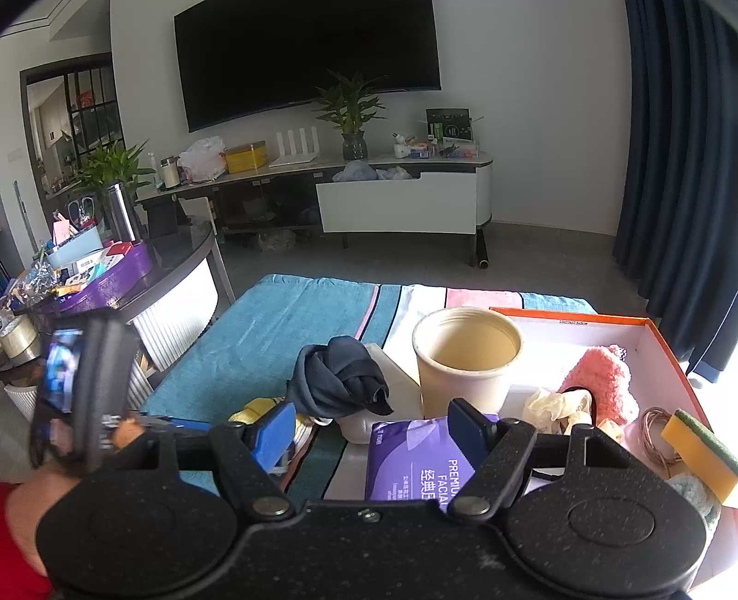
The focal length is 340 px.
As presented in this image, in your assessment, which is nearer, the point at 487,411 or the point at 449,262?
the point at 487,411

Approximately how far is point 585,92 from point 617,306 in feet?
3.11

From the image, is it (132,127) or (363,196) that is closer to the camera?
(363,196)

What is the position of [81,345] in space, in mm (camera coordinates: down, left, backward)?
(10, 134, -117)

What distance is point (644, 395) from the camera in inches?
11.63

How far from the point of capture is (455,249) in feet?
4.86

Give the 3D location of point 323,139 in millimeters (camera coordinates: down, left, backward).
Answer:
(-871, 228, -1451)

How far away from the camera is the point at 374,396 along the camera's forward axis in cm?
26.2

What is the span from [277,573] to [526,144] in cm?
165.1

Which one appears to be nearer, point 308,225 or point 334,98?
point 334,98

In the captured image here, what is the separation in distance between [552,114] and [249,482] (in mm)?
1663

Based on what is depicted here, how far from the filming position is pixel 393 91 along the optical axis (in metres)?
1.24

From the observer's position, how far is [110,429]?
123 mm

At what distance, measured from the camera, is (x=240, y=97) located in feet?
4.46

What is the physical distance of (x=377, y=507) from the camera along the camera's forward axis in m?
0.06

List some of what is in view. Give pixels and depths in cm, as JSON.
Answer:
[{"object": "orange box", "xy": [664, 351], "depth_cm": 29.0}, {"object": "purple tissue pack", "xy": [415, 462], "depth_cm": 20.7}]

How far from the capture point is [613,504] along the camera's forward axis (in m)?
0.05

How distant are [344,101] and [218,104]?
30.15 inches
